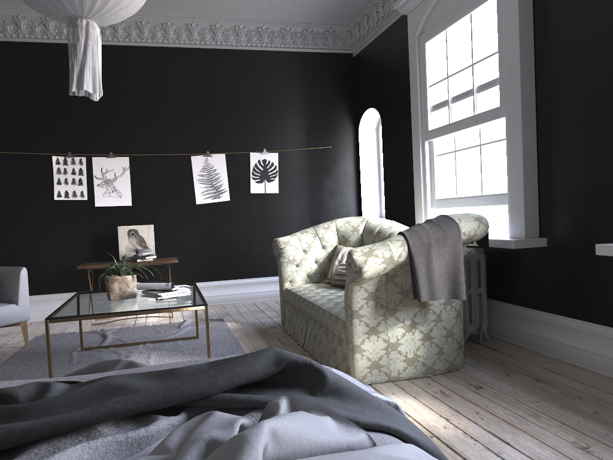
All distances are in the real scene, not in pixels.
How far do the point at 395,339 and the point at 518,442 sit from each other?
1150mm

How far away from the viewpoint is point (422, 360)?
3709 mm

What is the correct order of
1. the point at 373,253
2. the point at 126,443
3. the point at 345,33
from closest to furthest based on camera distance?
the point at 126,443, the point at 373,253, the point at 345,33

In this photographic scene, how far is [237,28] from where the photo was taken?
728cm

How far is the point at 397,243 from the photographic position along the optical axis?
3.42 metres

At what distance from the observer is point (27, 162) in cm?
671

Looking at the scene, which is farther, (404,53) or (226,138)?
(226,138)

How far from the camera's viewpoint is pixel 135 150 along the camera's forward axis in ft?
23.1

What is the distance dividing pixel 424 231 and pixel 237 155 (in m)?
4.46

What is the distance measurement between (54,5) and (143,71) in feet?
15.2

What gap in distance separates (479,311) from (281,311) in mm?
2095

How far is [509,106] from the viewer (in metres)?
4.23

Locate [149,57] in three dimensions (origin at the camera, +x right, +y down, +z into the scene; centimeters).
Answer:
(-208, -244, 706)

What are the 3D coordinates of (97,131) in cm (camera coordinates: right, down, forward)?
(-273, -142, 692)

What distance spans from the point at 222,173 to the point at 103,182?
1561mm

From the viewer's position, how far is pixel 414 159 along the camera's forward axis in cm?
584

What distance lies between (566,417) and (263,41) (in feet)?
20.3

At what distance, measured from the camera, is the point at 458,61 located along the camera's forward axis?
197 inches

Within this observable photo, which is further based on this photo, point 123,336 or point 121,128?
point 121,128

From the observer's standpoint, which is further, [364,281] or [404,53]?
[404,53]

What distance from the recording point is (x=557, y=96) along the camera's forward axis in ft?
12.8

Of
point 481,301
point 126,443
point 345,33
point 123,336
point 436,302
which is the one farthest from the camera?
point 345,33

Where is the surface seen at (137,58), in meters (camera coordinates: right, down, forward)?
(-2.23, -2.41, 7.02)
